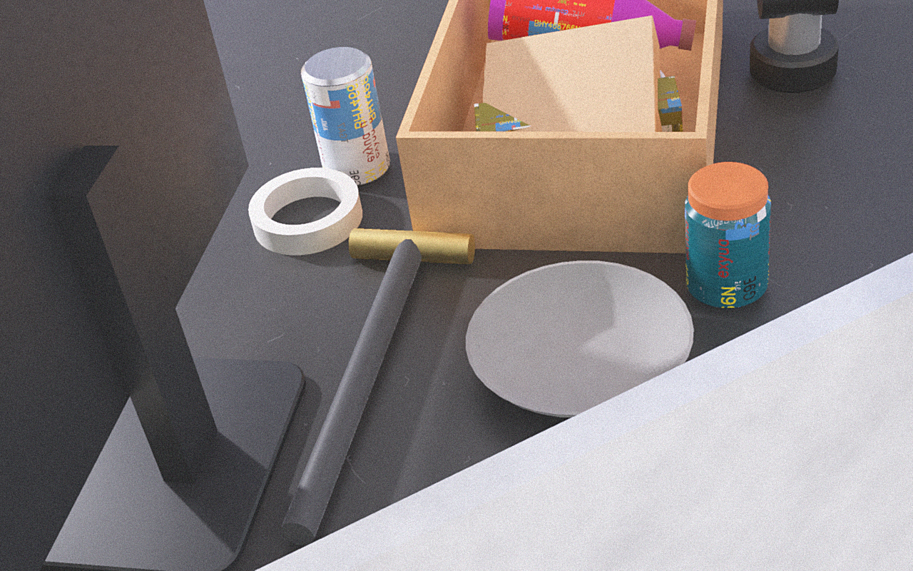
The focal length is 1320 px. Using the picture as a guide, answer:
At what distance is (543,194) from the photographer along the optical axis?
1132 mm

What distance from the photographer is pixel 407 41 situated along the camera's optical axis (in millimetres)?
1489

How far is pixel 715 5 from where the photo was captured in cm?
122.5

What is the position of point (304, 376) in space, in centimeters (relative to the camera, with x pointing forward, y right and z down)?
(108.4, -12.5, 7.5)

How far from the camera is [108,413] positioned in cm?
91.4

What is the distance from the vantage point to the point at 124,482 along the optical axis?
100.3 cm

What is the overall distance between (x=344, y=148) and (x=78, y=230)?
0.439 metres

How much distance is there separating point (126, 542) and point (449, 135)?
421mm

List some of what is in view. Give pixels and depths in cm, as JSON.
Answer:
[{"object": "bowl", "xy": [577, 335], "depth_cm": 107.5}]

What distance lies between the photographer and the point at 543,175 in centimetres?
111.9

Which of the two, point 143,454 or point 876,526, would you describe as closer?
point 876,526

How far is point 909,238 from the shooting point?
3.681 ft

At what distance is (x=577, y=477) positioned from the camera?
53.7 cm

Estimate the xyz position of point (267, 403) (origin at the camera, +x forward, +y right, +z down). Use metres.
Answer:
(1.051, -0.151, 0.094)

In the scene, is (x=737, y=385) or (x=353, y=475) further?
(x=353, y=475)

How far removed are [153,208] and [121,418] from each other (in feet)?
0.624

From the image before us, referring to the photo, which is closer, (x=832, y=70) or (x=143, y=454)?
(x=143, y=454)

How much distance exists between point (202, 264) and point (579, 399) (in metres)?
0.400
